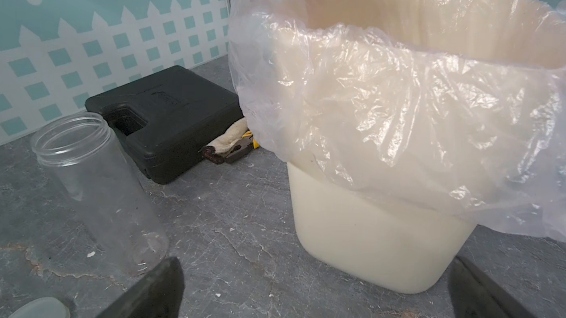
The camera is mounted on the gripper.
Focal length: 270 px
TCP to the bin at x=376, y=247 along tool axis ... 12.0cm
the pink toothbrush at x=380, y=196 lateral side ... no pink toothbrush visible
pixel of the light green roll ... light green roll not visible
